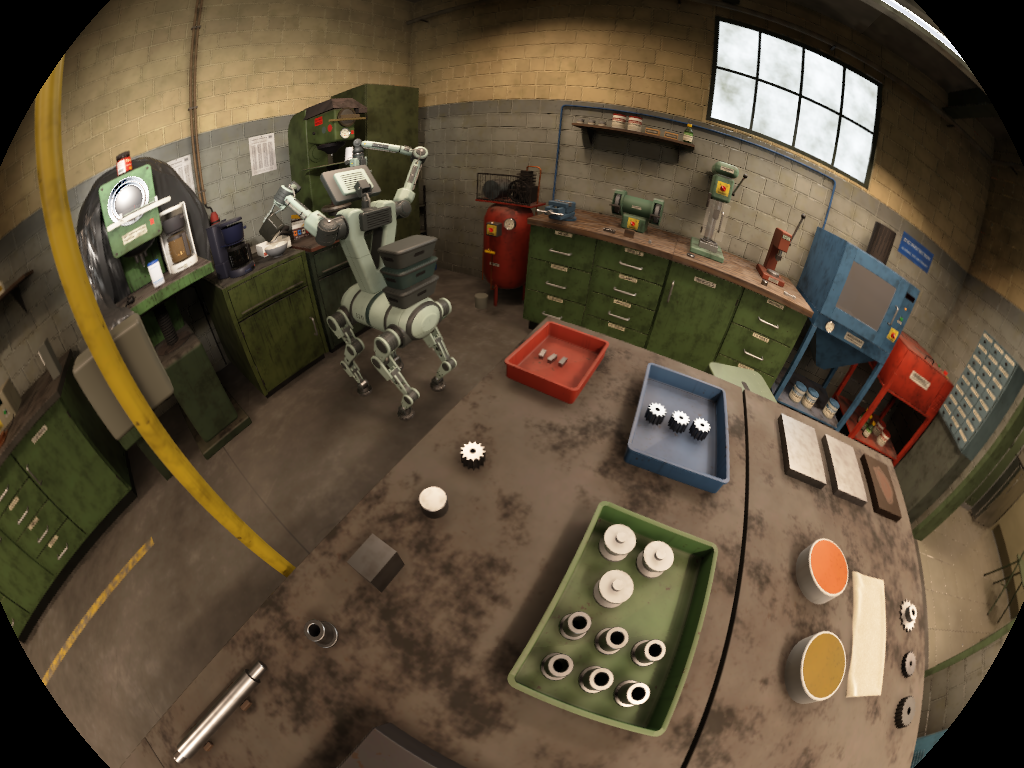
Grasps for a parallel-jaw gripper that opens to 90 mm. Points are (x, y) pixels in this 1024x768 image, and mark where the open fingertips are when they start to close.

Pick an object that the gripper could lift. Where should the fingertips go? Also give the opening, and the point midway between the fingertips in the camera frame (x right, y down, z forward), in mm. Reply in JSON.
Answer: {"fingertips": [[414, 510], [454, 501]], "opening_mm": 59, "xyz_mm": [-108, 171, 441]}

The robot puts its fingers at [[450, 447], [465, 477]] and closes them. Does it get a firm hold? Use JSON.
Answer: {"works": false, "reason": "slips"}

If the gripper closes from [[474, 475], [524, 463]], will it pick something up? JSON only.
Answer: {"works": false, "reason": "misses"}

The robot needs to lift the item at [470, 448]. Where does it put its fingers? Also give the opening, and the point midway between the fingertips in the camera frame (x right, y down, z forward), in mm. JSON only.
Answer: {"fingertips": [[455, 460], [491, 459]], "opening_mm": 55, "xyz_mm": [-60, 118, 509]}

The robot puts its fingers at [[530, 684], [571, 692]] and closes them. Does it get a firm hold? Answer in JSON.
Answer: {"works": false, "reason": "slips"}

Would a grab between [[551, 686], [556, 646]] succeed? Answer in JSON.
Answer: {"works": true}

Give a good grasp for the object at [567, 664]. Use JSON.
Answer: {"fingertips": [[551, 648], [559, 685]]}

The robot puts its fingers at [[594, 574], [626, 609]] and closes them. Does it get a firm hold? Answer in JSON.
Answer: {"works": true}

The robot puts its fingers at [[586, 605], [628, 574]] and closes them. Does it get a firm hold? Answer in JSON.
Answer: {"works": true}

